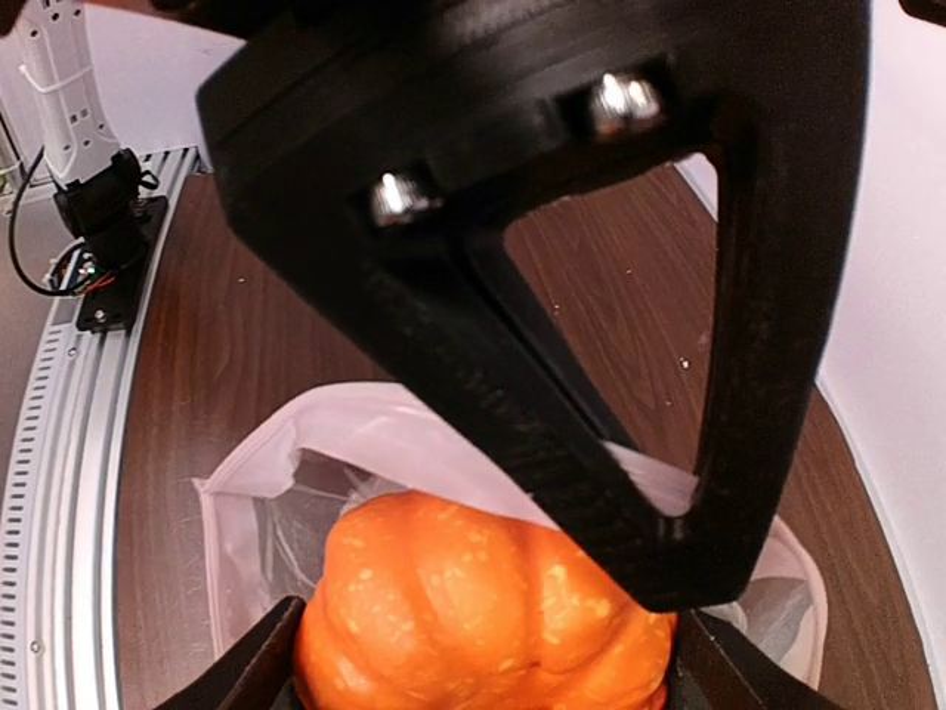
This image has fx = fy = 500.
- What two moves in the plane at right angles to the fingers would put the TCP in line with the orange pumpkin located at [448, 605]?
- Left: 0.006 metres, up: 0.024 metres.
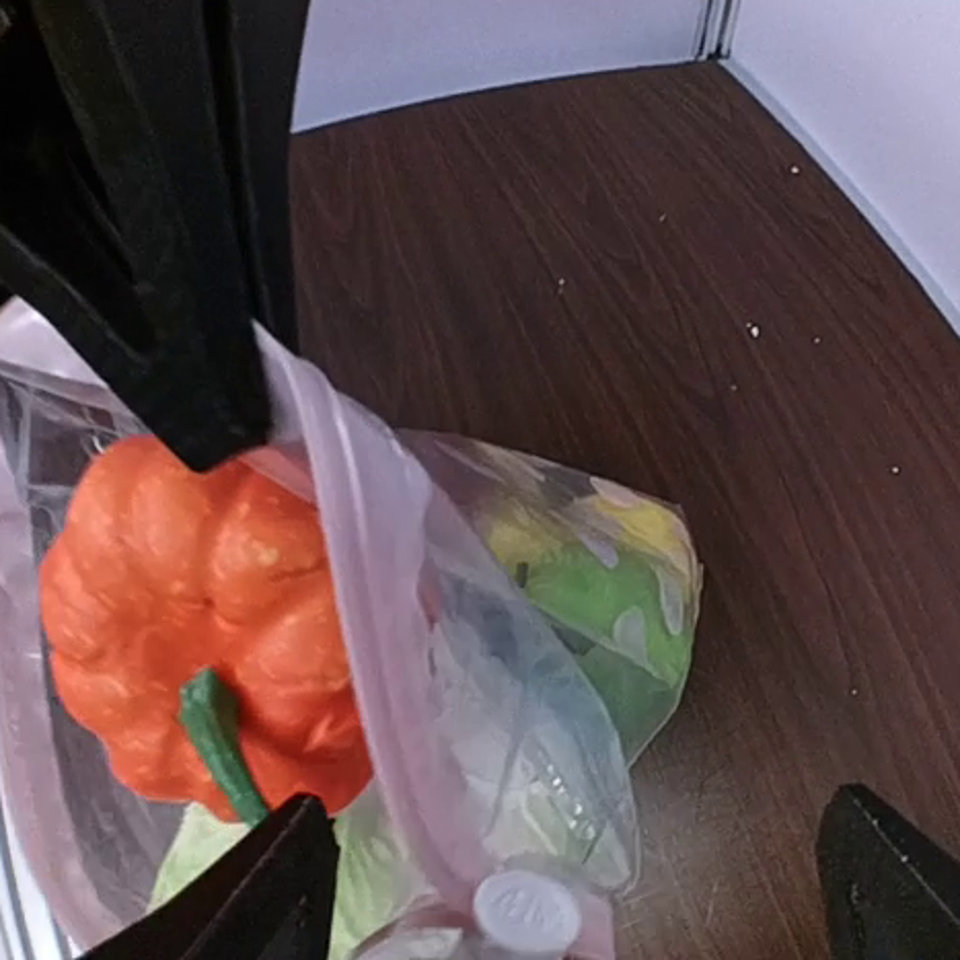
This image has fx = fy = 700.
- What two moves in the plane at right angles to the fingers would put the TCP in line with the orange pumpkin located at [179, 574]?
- Left: 0.060 metres, up: 0.034 metres.
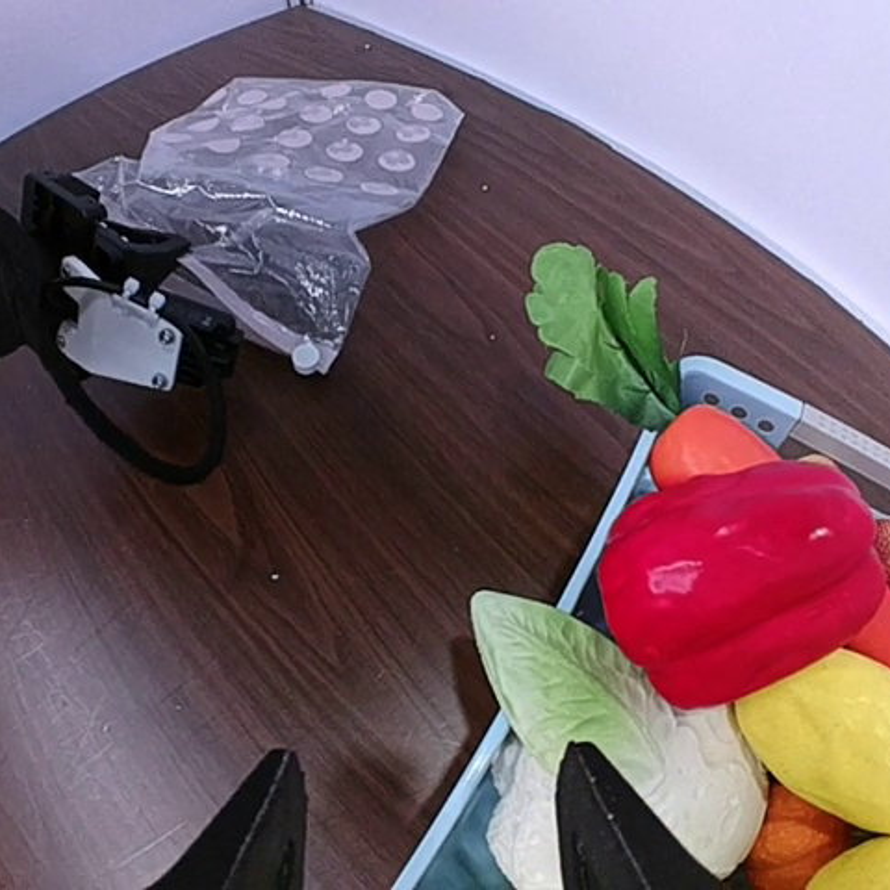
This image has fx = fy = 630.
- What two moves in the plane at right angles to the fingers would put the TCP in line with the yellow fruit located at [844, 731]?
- Right: 0.137 metres, down: 0.064 metres.
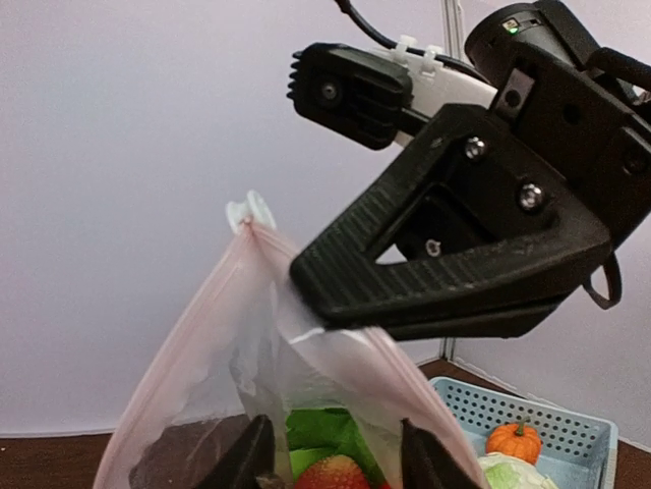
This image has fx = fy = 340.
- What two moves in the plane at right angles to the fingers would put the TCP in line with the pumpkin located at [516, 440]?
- Right: 0.235 metres, down: 0.282 metres.
